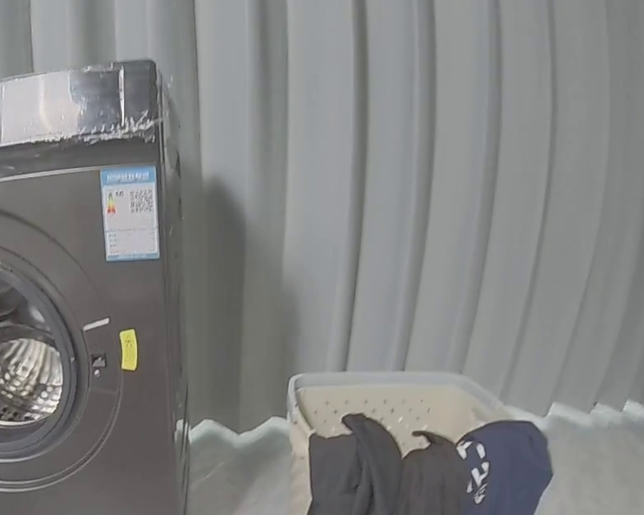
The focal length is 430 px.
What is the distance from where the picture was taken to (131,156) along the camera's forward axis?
478mm

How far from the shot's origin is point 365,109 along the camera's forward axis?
44.61 inches

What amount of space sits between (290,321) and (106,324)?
723 millimetres

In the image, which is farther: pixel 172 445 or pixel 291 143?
pixel 291 143

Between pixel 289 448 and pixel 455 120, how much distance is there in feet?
3.31

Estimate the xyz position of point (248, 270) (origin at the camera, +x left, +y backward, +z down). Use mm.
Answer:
(179, -1061, 29)

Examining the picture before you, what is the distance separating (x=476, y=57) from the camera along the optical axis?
1.16 m

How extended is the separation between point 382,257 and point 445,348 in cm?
33.6

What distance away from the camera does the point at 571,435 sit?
1.39 m

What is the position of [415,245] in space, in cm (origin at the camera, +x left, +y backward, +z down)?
(-24.8, -119.3, -3.6)

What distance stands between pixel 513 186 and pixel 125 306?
1.15 meters

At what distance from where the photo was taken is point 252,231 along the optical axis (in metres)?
1.05

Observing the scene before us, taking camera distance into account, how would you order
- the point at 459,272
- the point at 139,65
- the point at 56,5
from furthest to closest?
the point at 459,272 > the point at 56,5 > the point at 139,65

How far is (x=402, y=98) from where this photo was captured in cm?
113.2

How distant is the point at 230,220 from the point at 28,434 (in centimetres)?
69.6

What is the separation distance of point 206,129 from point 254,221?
261 mm

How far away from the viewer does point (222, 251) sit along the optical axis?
1.08 metres

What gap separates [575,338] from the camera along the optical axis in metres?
1.49

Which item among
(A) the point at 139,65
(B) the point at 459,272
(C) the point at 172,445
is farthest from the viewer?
(B) the point at 459,272

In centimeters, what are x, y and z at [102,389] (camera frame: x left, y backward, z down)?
(29.7, -51.2, 17.4)

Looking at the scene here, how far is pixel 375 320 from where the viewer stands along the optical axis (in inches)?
48.07

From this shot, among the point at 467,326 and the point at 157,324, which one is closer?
the point at 157,324
